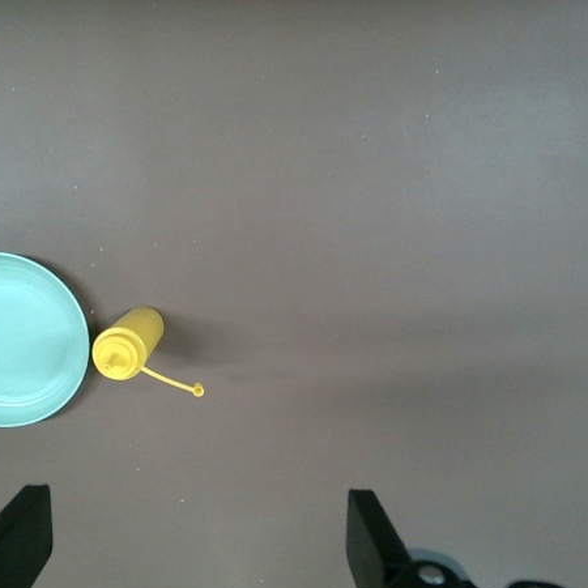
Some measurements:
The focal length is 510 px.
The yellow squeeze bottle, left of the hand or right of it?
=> left
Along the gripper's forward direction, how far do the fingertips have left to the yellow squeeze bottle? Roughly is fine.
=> 0.27 m
